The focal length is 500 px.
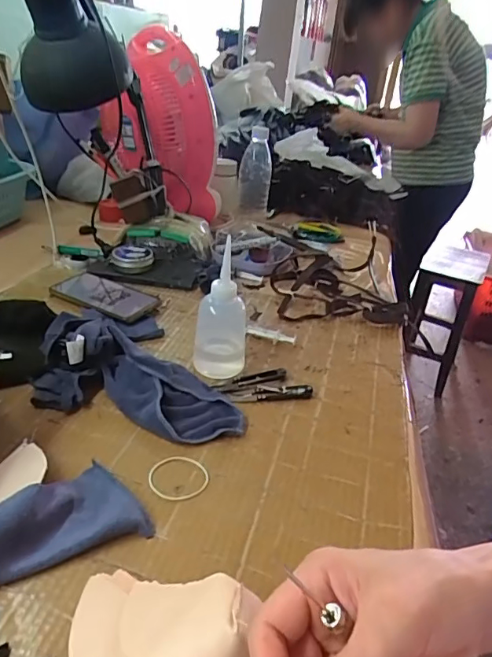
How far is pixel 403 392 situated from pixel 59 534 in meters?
0.43

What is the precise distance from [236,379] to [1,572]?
0.32m

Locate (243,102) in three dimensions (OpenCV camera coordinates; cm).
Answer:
(-1.1, -92.2, 204.4)

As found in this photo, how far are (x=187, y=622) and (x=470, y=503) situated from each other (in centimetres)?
146.9

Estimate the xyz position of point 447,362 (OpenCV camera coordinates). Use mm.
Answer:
(827, 139, 2049)

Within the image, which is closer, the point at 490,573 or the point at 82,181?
the point at 490,573

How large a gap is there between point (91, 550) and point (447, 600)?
0.29 metres

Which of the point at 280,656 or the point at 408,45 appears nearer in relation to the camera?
the point at 280,656

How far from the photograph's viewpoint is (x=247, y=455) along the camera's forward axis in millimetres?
514

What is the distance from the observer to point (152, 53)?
1061mm

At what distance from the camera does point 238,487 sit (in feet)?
1.55

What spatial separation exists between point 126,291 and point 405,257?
120.7 centimetres

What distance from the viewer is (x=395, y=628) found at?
0.20 metres

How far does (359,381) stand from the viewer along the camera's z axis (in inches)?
25.03

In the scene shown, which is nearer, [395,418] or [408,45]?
[395,418]

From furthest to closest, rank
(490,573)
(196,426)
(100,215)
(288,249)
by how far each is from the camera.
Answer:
(100,215) → (288,249) → (196,426) → (490,573)

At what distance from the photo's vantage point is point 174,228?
2.948 feet

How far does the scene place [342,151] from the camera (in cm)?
188.6

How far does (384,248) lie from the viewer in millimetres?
1144

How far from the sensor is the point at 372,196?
1.34 meters

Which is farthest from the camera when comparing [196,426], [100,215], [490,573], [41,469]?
[100,215]

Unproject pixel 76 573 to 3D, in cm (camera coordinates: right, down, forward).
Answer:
(-13.1, 19.0, 38.3)

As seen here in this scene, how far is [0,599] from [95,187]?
101.5 cm
